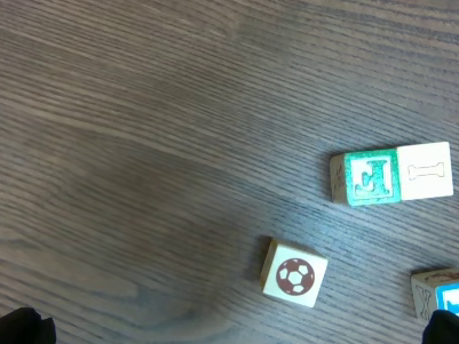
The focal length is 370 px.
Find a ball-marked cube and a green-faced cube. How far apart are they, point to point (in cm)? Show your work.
Ball-marked cube: at (293, 272), depth: about 21.1 cm
Green-faced cube: at (364, 170), depth: about 20.9 cm
Gap across the image: about 7.0 cm
Depth gap = 21.1 - 20.9 = 0.2 cm
Distance = sqrt(gap across the image^2 + depth gap^2) = sqrt(7.0^2 + 0.2^2) = 7.0 cm
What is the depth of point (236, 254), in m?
0.242
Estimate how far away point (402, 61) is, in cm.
23.8
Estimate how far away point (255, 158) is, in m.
0.240
